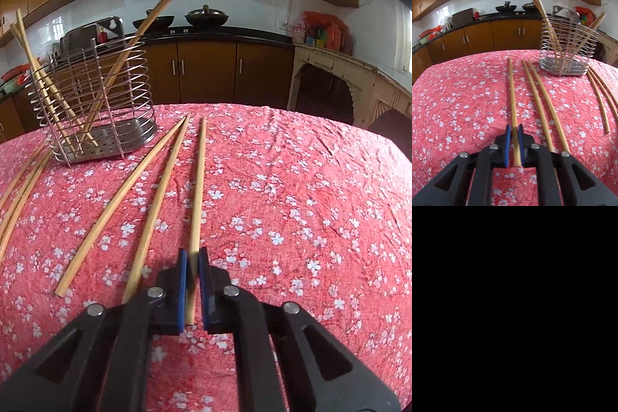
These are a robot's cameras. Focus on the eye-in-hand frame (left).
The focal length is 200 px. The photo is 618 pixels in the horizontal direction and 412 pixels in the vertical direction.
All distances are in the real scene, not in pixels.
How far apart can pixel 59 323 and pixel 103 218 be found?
9.2 cm

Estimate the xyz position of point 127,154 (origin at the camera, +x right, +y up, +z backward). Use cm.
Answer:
(-8.9, 6.0, -20.7)

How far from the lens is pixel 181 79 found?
3.550ft

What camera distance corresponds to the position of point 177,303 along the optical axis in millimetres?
74

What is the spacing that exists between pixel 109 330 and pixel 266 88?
1471 mm

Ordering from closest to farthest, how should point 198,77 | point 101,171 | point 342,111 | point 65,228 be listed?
point 65,228
point 101,171
point 342,111
point 198,77

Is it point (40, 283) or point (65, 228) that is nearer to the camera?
point (40, 283)

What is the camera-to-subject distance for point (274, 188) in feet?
0.578

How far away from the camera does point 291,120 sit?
284 mm

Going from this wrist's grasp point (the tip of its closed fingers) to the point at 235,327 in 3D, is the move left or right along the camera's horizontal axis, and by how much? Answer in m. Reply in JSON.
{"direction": "right", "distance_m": 0.020}

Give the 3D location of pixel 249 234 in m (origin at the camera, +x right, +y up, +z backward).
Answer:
(0.033, -0.021, -0.142)

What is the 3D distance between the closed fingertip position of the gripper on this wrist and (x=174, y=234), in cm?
2.6

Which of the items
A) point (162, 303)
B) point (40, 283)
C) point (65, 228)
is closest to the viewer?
point (162, 303)

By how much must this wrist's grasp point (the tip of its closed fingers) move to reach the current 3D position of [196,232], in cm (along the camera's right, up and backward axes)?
(0.1, 1.8, -0.9)

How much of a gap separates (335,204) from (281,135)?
12.6 cm

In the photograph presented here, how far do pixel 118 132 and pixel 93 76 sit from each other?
4.113 feet

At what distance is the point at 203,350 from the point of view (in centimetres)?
8.9

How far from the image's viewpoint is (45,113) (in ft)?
0.466

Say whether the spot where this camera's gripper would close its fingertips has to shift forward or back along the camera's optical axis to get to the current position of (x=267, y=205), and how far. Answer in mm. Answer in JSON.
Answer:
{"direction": "forward", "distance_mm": 32}

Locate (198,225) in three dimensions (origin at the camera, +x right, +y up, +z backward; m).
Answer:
(-0.005, -0.014, -0.143)

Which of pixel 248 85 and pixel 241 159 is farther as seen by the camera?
pixel 248 85

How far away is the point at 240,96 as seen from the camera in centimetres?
120.1

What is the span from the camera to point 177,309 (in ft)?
0.232

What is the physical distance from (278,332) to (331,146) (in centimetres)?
27.8

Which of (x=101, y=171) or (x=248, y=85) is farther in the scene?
(x=248, y=85)

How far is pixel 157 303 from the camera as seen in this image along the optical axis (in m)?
0.072

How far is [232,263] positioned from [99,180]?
15.1 cm
